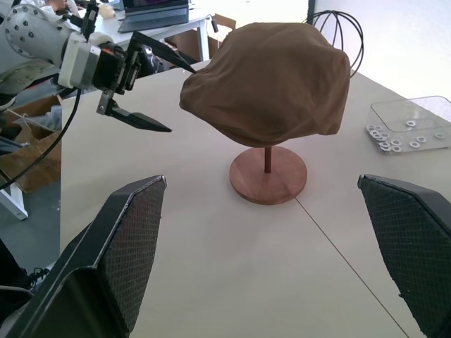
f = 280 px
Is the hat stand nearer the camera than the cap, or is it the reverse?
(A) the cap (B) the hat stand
A
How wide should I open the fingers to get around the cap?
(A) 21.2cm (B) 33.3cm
A
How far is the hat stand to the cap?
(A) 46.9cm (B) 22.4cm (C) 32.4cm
B
